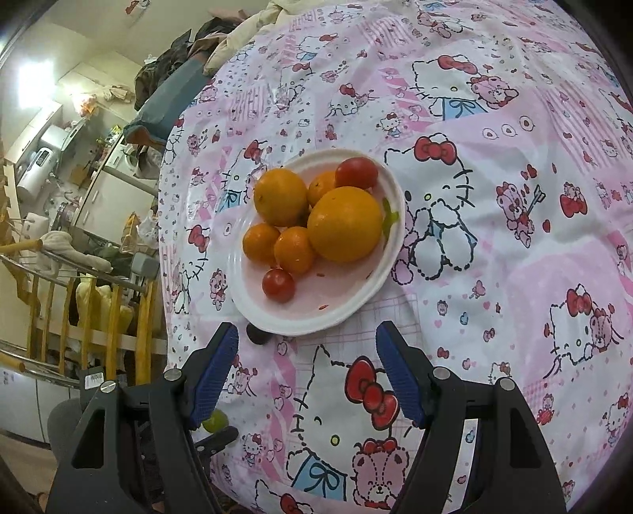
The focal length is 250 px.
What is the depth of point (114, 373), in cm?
106.5
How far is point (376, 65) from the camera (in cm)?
25.9
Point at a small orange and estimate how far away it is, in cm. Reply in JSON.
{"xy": [293, 250], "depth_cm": 21.0}
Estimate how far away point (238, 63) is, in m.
0.461
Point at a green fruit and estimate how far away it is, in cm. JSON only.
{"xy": [218, 420], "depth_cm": 21.2}
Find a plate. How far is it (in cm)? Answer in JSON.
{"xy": [332, 290], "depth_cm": 21.0}
